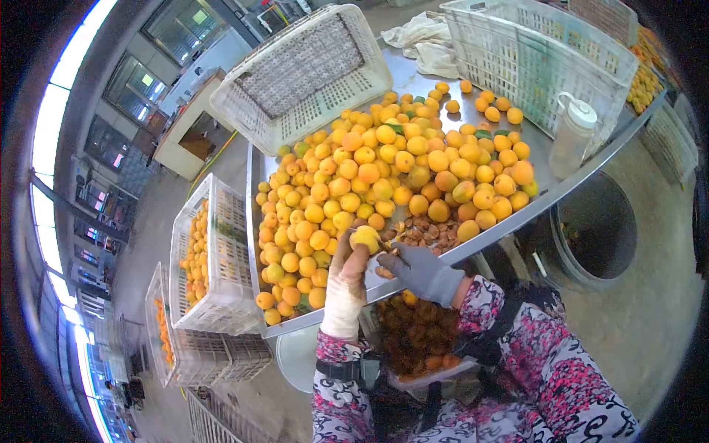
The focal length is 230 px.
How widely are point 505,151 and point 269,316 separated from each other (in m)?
0.649

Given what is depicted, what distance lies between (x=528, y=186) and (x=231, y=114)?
82.3 centimetres

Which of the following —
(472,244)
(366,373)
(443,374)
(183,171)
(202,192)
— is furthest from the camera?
(183,171)

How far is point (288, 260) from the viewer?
0.489m

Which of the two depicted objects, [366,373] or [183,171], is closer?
[366,373]

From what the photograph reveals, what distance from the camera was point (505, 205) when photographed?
0.374m

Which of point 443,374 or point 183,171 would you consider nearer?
point 443,374

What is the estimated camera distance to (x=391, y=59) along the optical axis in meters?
0.758

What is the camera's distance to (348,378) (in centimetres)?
28.2

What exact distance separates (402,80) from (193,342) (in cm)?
123.3

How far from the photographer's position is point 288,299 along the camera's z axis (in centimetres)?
47.7

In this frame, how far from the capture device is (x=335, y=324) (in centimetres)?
30.9

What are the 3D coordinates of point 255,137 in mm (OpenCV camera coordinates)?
(-394, -302, 688)

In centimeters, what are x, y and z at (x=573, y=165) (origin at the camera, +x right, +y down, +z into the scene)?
(48.4, -13.4, 34.6)

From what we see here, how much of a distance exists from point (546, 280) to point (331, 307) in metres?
0.583

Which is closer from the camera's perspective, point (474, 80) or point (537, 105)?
point (537, 105)

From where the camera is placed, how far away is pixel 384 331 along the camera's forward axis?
0.555 metres

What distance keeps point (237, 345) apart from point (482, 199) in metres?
1.033

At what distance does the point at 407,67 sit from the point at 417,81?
0.120 m

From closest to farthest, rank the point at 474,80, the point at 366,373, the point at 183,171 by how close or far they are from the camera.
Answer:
the point at 366,373 → the point at 474,80 → the point at 183,171

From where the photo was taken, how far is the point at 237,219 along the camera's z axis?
72.3 cm

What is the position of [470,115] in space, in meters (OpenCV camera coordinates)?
(0.311, -0.320, 0.569)

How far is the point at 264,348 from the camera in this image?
0.884m
